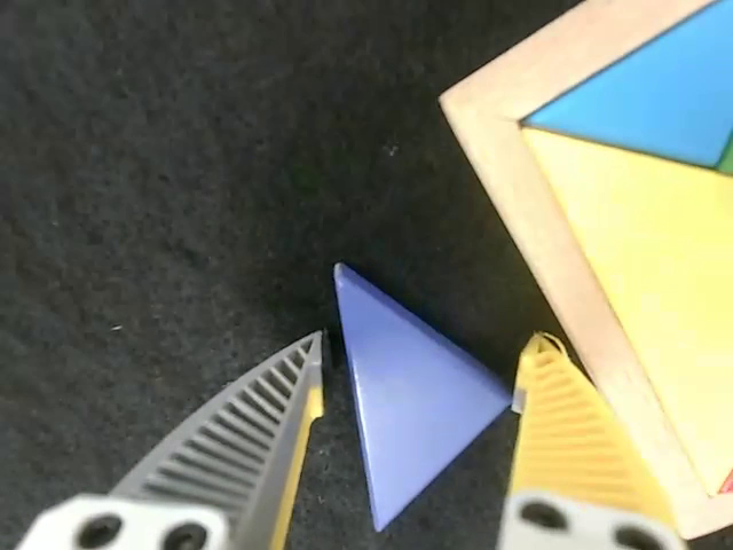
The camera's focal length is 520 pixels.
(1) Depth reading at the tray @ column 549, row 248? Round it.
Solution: 10 cm
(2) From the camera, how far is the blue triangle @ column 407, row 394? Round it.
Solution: 11 cm
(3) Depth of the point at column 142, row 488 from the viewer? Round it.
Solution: 8 cm
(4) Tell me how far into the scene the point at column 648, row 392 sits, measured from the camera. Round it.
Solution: 11 cm
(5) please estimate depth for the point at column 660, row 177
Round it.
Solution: 9 cm
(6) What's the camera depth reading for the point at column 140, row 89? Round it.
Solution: 9 cm
